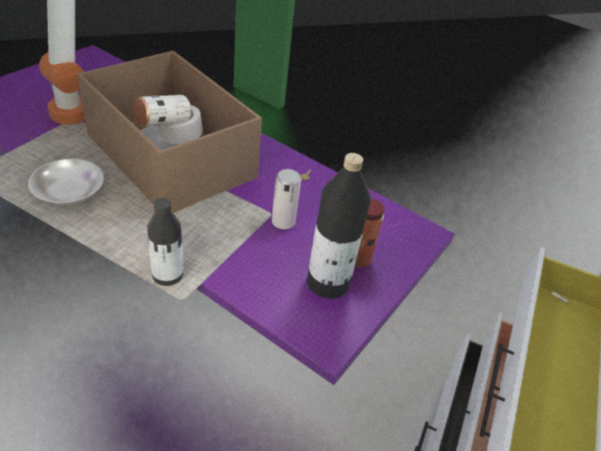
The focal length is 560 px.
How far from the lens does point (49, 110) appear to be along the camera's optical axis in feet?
4.711

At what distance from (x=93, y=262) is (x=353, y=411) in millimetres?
1144

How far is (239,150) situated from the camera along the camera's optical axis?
127.2cm

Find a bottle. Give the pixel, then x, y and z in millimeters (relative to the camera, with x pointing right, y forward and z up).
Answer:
[339,230], at (69, 985, -9)

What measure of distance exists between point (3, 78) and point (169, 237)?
950 millimetres

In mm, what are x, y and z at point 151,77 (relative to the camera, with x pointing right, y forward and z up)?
(-389, 1449, 385)

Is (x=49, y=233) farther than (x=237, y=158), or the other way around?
(x=49, y=233)

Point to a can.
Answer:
(161, 110)

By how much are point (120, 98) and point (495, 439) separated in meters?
1.180

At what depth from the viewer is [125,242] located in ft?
3.812

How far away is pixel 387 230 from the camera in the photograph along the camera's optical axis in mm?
1280

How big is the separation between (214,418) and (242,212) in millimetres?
814

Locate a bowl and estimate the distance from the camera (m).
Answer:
(66, 181), 1.278 m

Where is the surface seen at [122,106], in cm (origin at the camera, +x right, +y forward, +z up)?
(-46.1, 144.0, 30.9)

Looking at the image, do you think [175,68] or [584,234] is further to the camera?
[584,234]

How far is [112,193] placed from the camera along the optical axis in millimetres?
1270

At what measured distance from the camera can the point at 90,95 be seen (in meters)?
1.297

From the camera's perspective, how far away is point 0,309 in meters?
1.969

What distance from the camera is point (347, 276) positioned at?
107.9 cm

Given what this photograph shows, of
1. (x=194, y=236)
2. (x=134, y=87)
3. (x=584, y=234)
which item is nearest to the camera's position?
(x=194, y=236)
